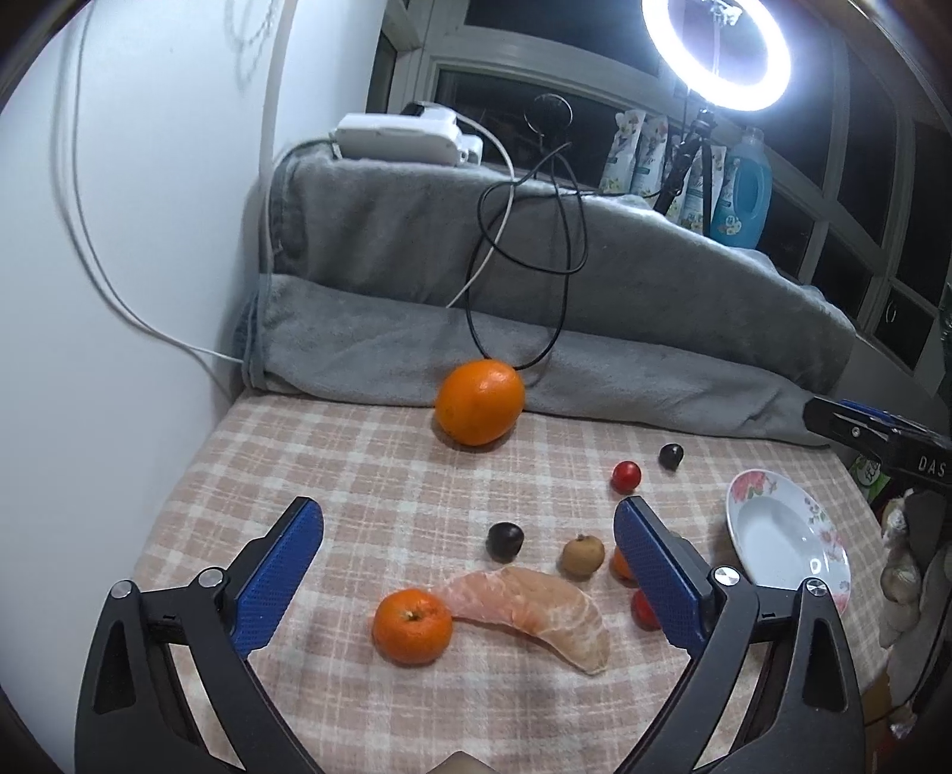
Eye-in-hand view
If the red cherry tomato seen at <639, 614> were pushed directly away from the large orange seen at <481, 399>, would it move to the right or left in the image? right
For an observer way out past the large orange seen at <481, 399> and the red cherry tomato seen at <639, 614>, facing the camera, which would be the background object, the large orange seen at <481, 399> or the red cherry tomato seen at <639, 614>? the red cherry tomato
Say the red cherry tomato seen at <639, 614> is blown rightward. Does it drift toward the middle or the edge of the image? the edge
